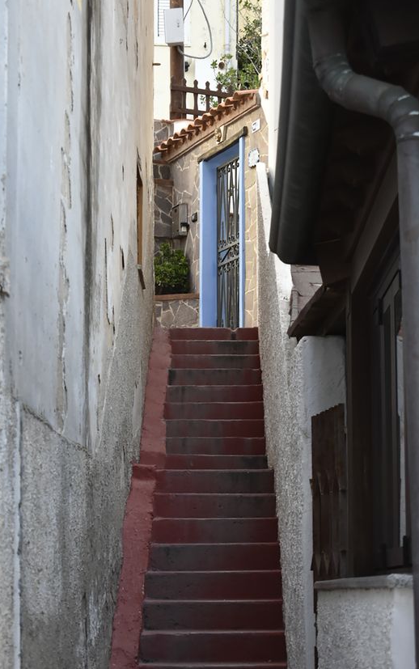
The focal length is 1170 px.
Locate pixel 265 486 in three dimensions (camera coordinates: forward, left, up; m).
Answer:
(9.30, -0.44, -1.20)

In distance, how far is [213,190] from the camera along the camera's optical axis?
53.8ft

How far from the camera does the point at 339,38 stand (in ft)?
12.2

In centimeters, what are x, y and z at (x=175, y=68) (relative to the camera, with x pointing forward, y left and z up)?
(2018, 59, 458)

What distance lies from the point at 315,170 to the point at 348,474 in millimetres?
1657

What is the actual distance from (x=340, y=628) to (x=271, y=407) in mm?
4572

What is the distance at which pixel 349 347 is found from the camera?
5.76m

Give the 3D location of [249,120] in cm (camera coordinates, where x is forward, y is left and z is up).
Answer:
(1473, -50, 268)

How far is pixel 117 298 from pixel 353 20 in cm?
462

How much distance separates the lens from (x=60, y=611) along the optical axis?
16.0ft

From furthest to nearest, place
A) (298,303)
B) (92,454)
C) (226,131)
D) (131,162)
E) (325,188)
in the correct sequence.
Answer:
(226,131) → (131,162) → (298,303) → (92,454) → (325,188)

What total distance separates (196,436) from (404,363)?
22.8 ft

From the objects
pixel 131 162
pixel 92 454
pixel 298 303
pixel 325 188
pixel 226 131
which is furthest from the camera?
pixel 226 131

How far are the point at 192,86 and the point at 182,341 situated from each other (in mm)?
9018

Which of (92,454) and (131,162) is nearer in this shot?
(92,454)

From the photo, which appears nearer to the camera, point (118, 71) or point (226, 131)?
point (118, 71)

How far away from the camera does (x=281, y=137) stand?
4.64 meters

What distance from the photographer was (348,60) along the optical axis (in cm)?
392

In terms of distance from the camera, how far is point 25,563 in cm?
392

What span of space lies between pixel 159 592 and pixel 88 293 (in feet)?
9.31

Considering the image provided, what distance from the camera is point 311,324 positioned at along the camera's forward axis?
21.8 ft

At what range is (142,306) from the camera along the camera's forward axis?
10782mm

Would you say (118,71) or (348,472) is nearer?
(348,472)
